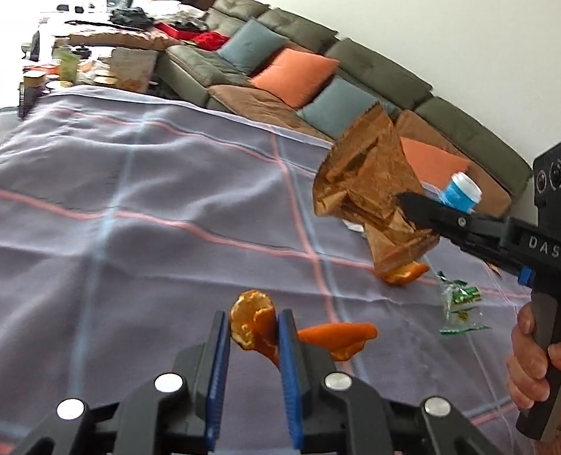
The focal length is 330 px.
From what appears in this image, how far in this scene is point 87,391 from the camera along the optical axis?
115mm

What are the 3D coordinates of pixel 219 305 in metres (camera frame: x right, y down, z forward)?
(-0.036, 0.046, 0.187)

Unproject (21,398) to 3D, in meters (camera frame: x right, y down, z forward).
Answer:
(-0.111, 0.074, 0.093)

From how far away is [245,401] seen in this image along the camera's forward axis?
151 millimetres

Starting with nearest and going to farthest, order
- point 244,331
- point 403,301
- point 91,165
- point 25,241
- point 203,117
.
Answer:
1. point 244,331
2. point 25,241
3. point 91,165
4. point 403,301
5. point 203,117

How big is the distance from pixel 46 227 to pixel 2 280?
50mm

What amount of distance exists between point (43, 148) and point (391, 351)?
31.3cm

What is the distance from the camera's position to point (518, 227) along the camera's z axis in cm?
14.3

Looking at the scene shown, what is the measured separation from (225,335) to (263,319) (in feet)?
0.066

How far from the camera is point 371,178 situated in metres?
0.196

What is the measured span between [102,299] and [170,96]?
2056mm

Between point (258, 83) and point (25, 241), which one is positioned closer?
point (25, 241)

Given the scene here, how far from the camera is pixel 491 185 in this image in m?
1.269

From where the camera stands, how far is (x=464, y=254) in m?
0.418

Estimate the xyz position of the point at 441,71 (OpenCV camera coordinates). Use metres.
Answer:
(0.928, -0.892, 1.544)

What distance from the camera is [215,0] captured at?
2.680m

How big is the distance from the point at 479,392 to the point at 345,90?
1.622 metres

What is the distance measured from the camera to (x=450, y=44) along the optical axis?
4.801 feet

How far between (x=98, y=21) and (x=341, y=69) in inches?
74.64

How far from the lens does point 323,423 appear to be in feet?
0.222

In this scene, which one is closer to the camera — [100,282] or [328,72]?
[100,282]

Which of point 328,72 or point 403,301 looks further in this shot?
point 328,72

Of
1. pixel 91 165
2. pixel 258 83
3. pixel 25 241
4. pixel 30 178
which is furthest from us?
pixel 258 83
